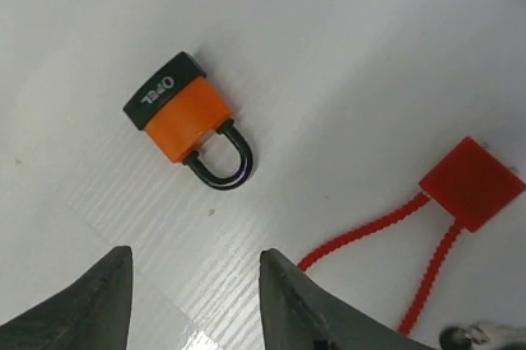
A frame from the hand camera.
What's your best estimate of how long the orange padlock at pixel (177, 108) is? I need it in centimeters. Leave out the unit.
7.2
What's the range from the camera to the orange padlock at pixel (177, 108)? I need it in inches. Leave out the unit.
10.1
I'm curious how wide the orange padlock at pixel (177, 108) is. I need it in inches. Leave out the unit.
1.6
